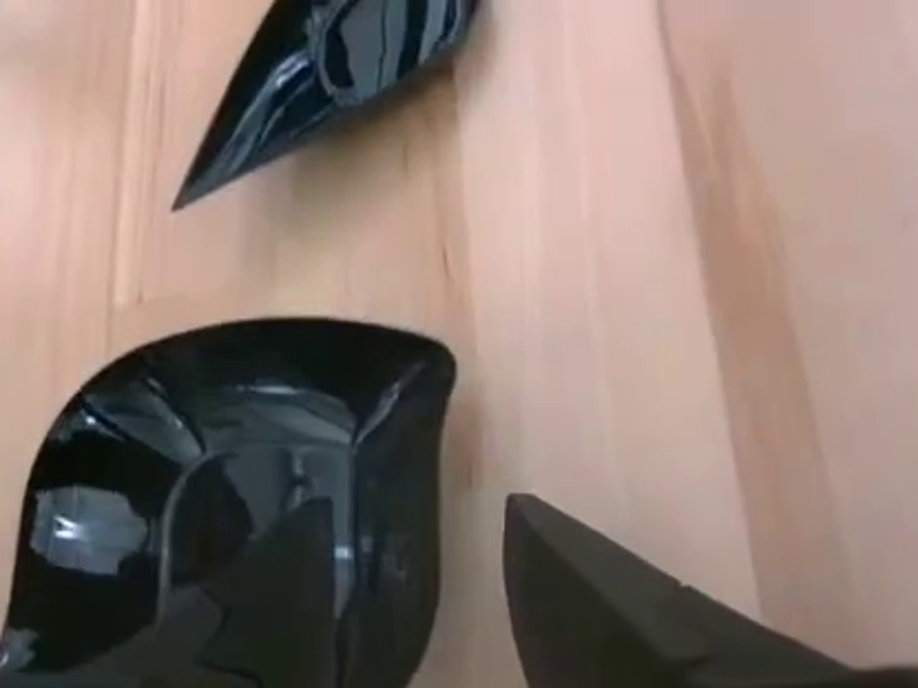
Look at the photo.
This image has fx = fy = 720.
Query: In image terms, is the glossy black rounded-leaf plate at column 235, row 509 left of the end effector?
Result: Yes.
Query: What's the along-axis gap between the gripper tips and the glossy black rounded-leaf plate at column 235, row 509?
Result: 2.0 centimeters.
